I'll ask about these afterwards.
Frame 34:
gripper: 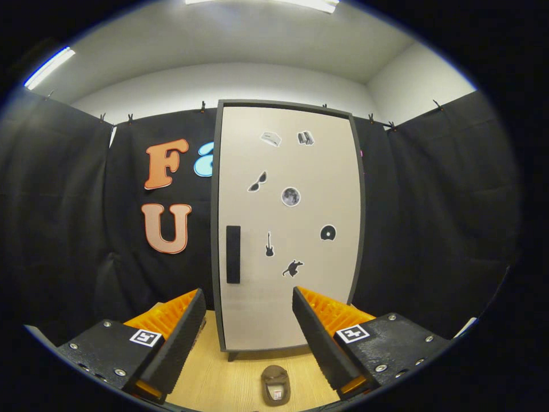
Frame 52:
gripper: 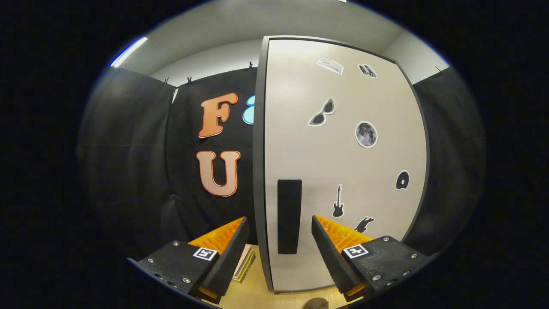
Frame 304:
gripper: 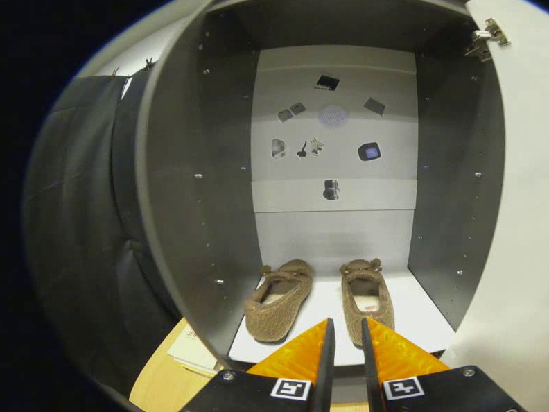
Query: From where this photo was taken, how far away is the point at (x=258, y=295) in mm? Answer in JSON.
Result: {"value_mm": 315}
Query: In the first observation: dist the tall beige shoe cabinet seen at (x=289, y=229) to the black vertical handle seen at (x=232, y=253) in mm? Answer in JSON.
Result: {"value_mm": 135}
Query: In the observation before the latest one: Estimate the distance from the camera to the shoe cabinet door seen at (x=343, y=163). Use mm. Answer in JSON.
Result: {"value_mm": 183}
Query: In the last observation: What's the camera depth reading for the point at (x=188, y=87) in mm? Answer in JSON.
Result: {"value_mm": 227}
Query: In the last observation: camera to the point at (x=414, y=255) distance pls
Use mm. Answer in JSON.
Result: {"value_mm": 400}
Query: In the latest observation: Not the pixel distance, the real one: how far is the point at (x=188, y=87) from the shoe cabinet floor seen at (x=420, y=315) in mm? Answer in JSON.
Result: {"value_mm": 509}
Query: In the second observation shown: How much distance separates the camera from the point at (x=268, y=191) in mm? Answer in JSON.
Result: {"value_mm": 187}
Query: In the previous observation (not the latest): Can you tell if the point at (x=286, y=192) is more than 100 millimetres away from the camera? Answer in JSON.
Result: {"value": true}
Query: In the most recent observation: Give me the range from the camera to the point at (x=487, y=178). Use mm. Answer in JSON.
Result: {"value_mm": 168}
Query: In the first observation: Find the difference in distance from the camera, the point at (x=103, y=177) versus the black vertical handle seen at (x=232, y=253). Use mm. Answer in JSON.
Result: {"value_mm": 392}
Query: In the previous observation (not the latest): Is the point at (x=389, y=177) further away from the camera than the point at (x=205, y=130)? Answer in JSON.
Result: {"value": false}
